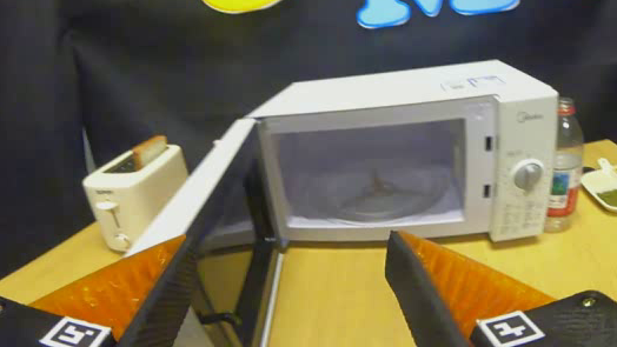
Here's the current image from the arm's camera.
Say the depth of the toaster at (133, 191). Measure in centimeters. 54.9 centimetres.
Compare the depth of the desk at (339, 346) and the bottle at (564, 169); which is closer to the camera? The desk.
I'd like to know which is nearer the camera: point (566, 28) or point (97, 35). Point (566, 28).
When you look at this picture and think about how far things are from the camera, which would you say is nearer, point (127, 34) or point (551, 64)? Point (551, 64).
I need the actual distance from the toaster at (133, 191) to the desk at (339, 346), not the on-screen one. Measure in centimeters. 38.7 centimetres.
